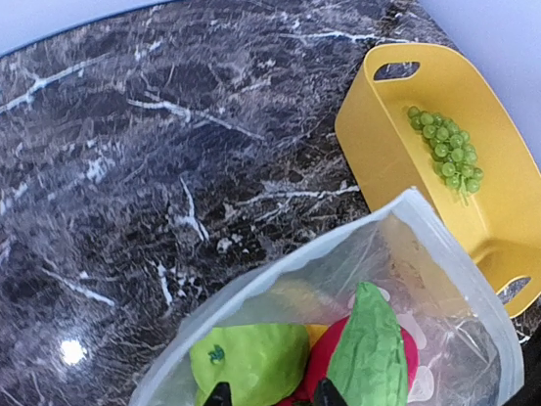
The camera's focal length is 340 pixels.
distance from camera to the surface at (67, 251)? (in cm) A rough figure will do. 29 cm
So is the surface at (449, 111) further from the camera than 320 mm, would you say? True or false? true
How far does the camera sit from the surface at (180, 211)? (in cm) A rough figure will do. 33 cm
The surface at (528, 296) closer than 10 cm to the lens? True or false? false
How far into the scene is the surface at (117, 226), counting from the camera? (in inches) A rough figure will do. 12 in
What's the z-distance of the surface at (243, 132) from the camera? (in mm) 380 mm
